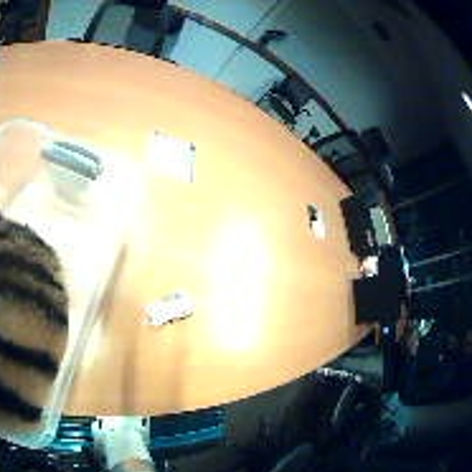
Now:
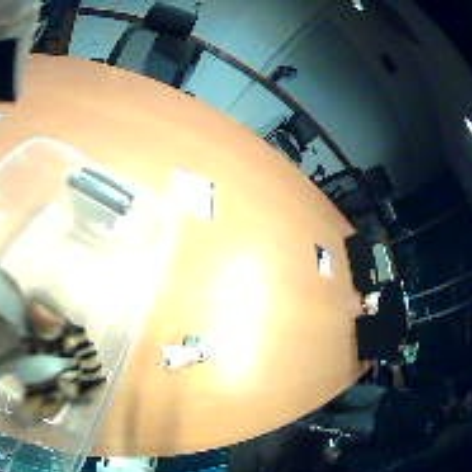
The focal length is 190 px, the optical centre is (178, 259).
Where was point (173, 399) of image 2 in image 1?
[157, 356]
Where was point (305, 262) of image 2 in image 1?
[298, 223]
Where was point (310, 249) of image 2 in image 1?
[303, 211]
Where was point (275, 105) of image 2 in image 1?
[265, 68]
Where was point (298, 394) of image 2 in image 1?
[292, 355]
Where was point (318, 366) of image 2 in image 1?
[313, 327]
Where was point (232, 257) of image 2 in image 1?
[216, 217]
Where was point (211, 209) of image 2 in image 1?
[191, 170]
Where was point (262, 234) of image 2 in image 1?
[249, 194]
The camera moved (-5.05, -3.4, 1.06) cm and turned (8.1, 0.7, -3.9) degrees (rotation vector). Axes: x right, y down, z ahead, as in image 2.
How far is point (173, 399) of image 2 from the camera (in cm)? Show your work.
Same point in image 1: (157, 356)
Lens distortion: too large to triangulate
Depth ≈ 36.3 cm
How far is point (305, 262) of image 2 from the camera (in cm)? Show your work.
Same point in image 1: (298, 223)
Lens distortion: too large to triangulate
Depth ≈ 76.3 cm
